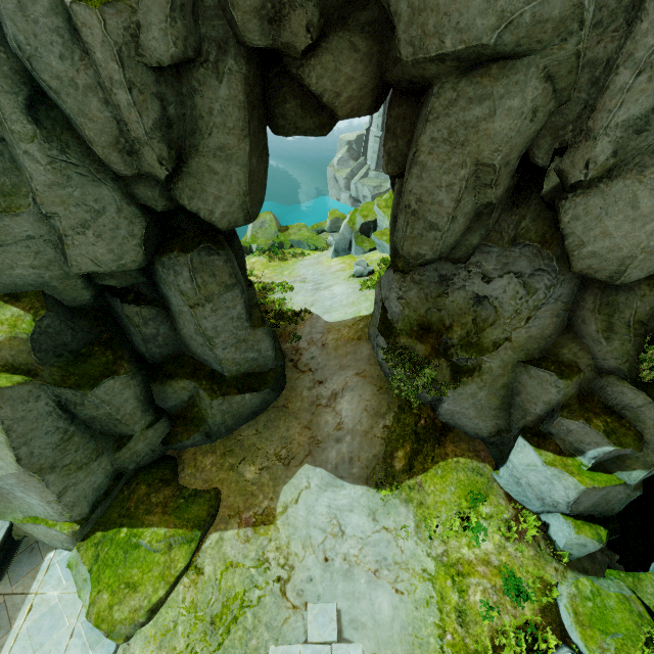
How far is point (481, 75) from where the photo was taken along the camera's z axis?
532cm

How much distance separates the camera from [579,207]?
657cm

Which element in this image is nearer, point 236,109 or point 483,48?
point 483,48

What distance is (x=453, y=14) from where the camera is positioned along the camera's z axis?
473 centimetres

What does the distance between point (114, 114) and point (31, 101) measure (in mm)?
1447

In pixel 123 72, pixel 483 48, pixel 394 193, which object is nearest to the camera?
pixel 483 48

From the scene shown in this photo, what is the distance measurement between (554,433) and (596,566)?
14.1 ft

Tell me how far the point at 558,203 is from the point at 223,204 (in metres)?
7.70

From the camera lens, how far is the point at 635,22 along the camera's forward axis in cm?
466

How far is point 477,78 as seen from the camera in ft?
17.7

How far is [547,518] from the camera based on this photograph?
966 cm

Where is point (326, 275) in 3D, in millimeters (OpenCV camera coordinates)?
(-32, -3255, 20625)

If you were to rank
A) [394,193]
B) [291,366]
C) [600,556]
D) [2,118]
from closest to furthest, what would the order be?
[2,118] → [394,193] → [600,556] → [291,366]

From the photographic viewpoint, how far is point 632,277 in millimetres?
6938

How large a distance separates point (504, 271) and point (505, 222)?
1.25 m

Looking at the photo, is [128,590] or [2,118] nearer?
[2,118]

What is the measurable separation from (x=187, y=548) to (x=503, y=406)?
10.3m

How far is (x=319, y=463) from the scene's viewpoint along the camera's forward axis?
38.1 feet

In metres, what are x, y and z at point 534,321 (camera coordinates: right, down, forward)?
(5.44, -0.15, 8.55)

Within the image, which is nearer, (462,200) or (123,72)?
(123,72)

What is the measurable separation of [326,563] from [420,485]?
368cm

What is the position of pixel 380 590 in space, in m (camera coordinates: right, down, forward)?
(1.54, 7.56, 9.40)

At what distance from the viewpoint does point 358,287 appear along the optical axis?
55.9ft
